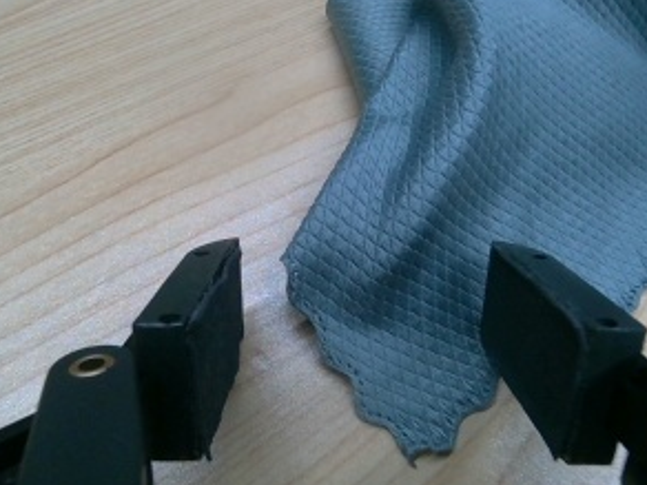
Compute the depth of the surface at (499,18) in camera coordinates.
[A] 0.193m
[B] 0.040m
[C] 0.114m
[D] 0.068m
C
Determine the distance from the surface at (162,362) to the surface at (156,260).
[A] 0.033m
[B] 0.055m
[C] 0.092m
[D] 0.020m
B
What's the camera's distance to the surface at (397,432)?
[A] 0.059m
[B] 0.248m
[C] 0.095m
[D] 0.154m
C
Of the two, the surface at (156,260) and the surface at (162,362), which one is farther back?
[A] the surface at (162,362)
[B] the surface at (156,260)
B
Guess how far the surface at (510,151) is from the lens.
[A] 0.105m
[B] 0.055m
A
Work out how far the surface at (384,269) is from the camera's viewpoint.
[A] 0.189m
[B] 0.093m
B
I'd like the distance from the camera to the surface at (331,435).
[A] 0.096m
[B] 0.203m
A
